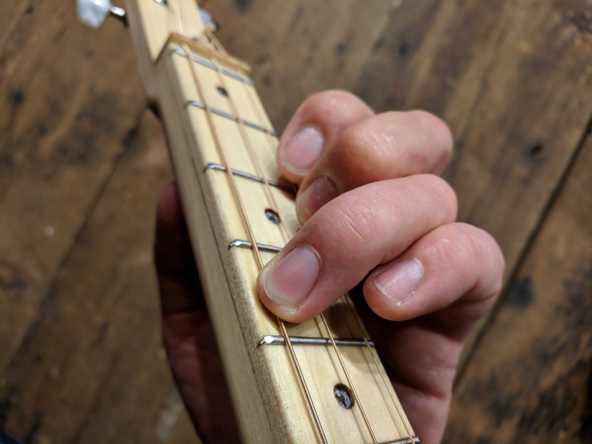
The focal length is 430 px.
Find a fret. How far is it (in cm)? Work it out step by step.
Position in the image: (314, 341)
Edge pixels: (260, 340), (373, 343)
Size in pixels = √((373 − 260)² + (343 − 340)²) = 113 px
Actual size ≈ 3.1 cm
Depth = focal length × actual size / size in pixels = 430 × 3.1 / 113 = 11.8 cm
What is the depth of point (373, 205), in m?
0.119
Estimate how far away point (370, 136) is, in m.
0.134
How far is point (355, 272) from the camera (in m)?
0.117
